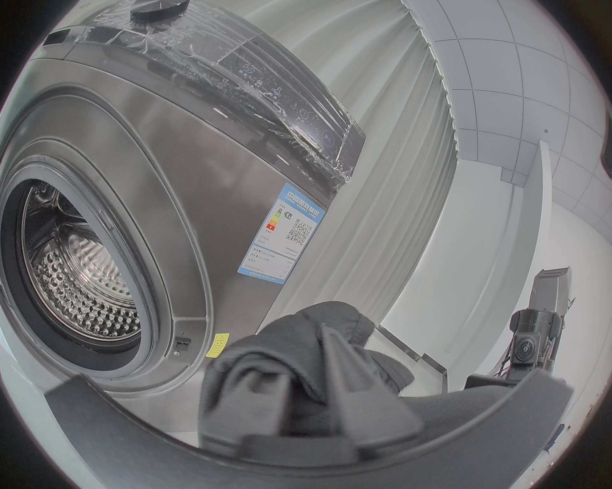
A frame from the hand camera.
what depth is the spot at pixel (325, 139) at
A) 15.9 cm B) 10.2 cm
A) 15.9 cm
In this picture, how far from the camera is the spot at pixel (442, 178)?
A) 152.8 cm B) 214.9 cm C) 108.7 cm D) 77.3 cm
A) 152.8 cm
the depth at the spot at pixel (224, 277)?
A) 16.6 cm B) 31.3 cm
A) 16.6 cm
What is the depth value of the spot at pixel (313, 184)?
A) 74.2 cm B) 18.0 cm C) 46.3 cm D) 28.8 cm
B) 18.0 cm
